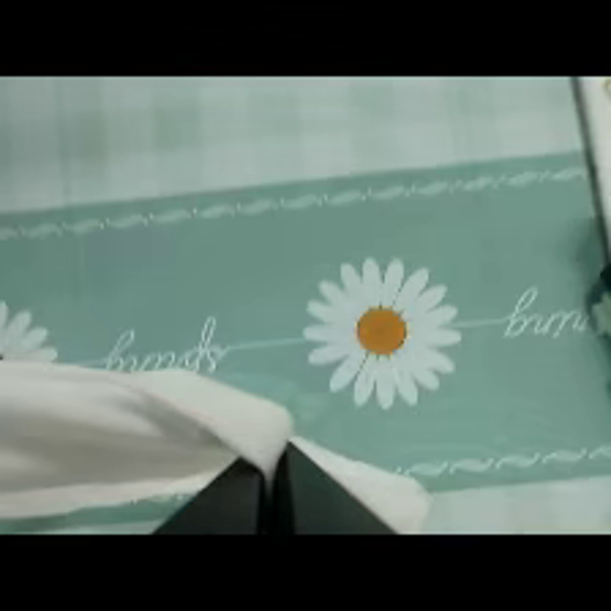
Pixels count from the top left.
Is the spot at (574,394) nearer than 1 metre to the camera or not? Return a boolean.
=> true
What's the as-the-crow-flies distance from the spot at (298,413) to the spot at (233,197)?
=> Just about 0.188 metres.
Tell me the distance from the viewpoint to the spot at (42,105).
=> It's about 0.541 metres away.
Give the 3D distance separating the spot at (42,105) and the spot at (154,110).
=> It comes to 0.097 metres.
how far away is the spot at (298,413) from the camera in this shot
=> 0.509 metres.
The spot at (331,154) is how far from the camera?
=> 0.529 metres or so.
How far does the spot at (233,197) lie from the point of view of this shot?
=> About 0.526 metres.
